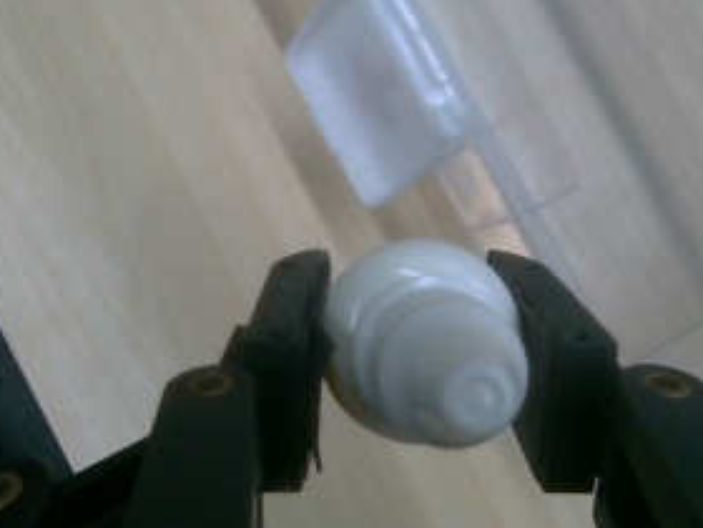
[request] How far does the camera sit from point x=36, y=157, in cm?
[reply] 25.4 cm
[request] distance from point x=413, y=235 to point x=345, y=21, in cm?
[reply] 10.3 cm
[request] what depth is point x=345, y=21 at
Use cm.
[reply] 18.3 cm
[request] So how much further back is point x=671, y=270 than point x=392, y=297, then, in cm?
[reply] 17.6 cm
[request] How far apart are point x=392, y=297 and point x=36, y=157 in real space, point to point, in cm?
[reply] 23.9 cm
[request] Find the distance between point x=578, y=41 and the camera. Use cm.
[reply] 25.5 cm
